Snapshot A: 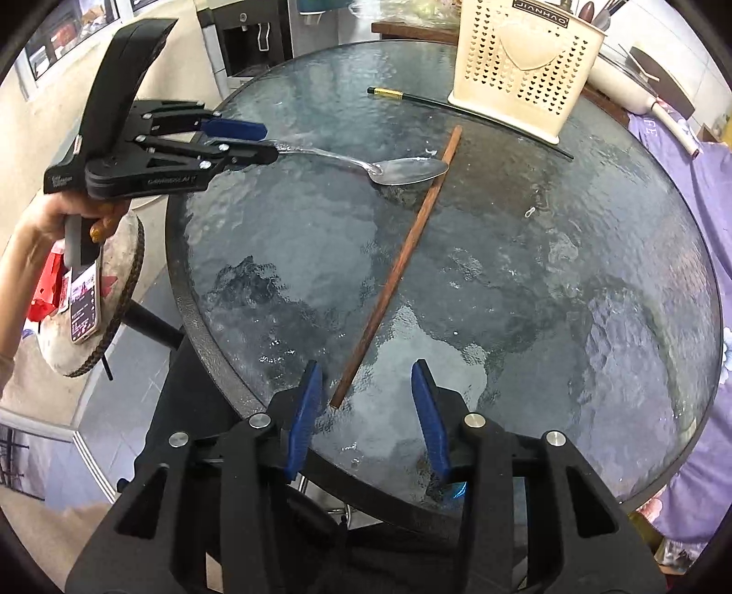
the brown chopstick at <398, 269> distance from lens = 6.1 in
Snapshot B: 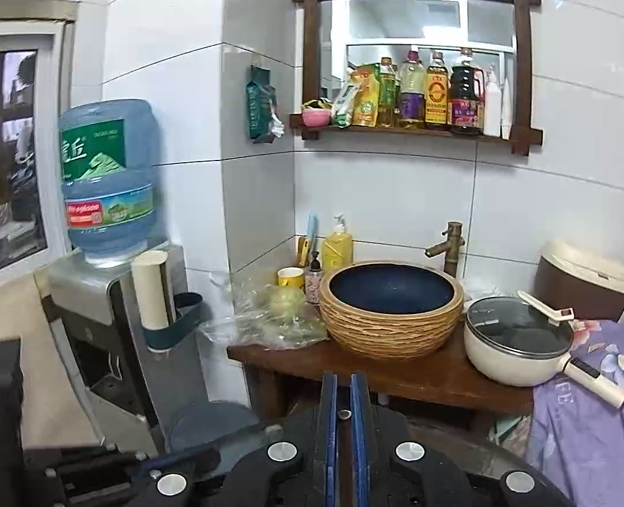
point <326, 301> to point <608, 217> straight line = 36.6 in
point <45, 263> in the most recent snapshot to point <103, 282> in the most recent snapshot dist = 14.0 in
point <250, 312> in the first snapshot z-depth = 5.7 in
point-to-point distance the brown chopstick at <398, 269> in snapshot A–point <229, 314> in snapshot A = 3.9 in
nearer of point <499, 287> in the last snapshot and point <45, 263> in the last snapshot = point <45, 263> in the last snapshot
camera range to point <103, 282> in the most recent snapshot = 28.9 in
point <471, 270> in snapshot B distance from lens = 42.5 in
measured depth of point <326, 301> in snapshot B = 34.4 in
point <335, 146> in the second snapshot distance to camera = 44.9 in
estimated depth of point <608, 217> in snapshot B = 33.2 in
